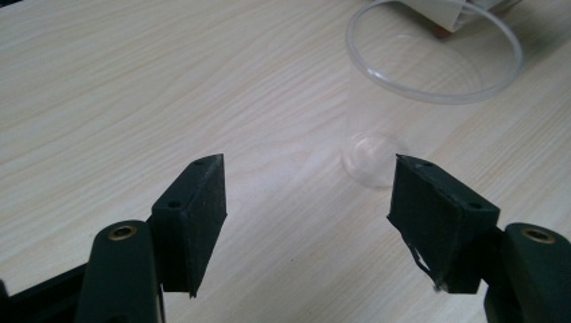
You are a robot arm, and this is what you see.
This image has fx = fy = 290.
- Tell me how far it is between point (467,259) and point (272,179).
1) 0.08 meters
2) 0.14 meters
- 2) 0.14 meters
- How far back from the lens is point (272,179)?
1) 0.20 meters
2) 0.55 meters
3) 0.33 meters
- 1) 0.20 meters
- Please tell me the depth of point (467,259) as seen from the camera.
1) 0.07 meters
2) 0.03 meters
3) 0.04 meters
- 1) 0.07 meters
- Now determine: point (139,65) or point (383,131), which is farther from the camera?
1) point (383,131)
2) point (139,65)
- 2) point (139,65)
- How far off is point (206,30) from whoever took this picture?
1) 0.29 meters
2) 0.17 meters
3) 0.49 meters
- 1) 0.29 meters
